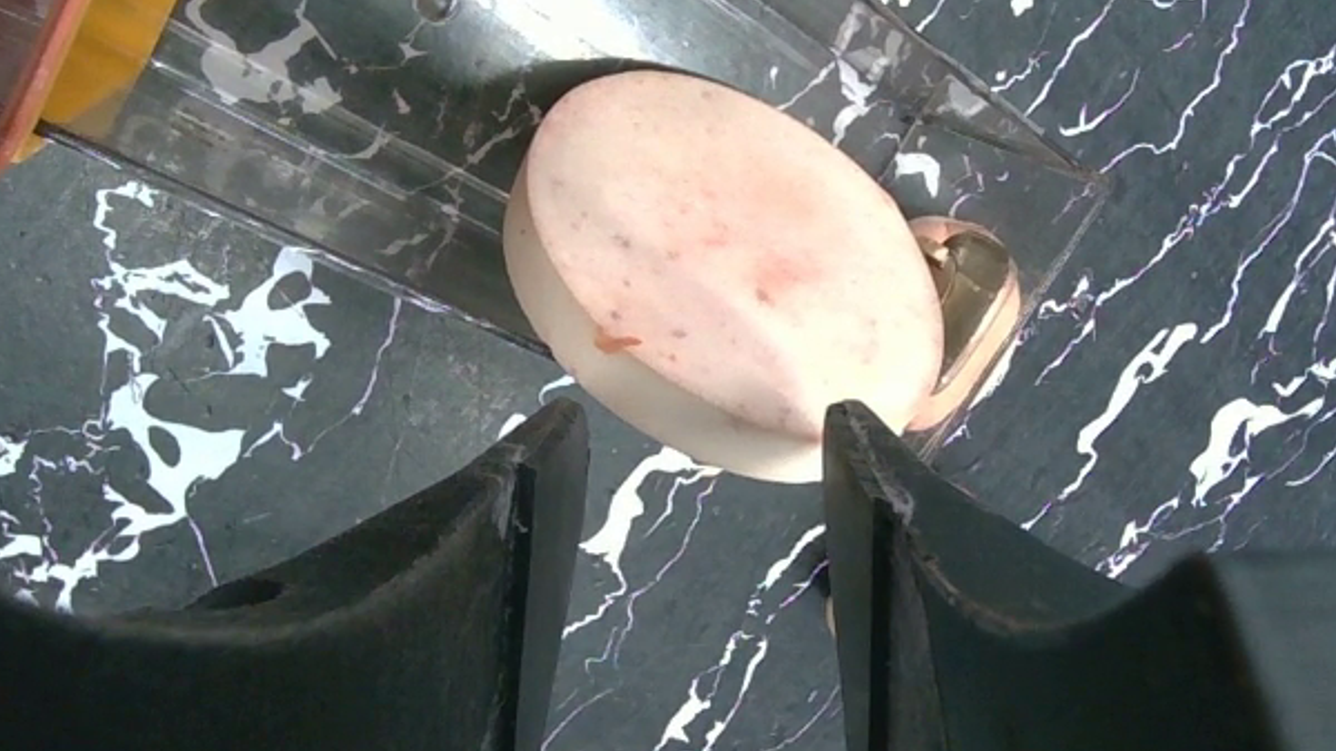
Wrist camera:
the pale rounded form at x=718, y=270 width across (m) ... 0.085
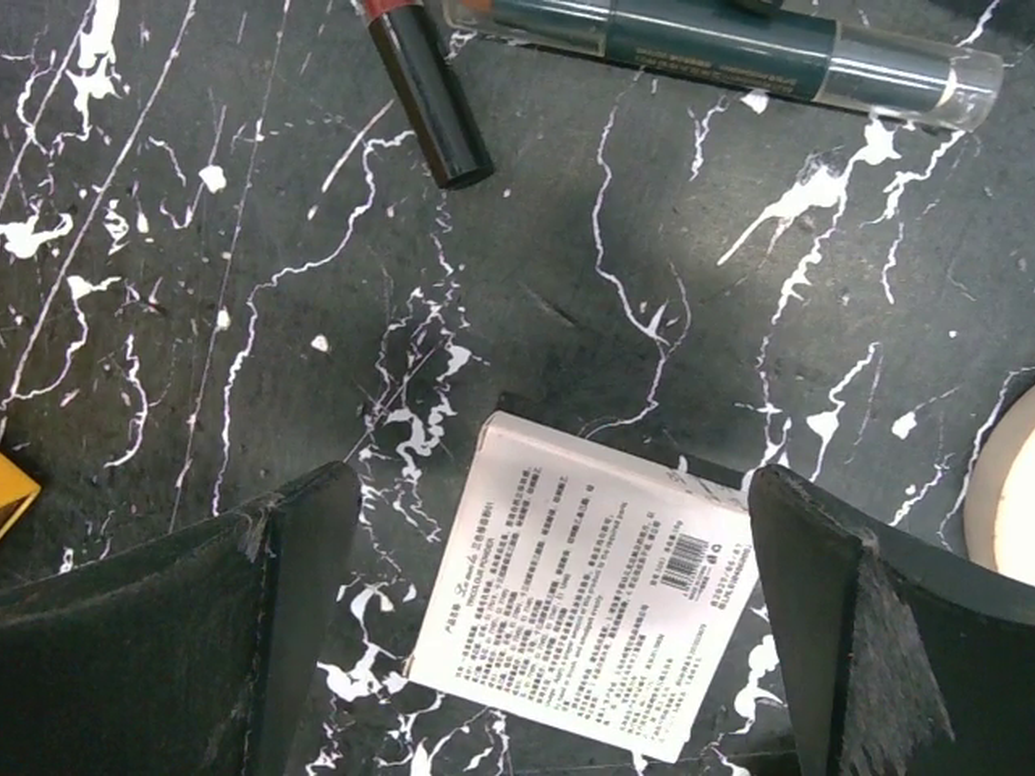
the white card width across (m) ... 0.078
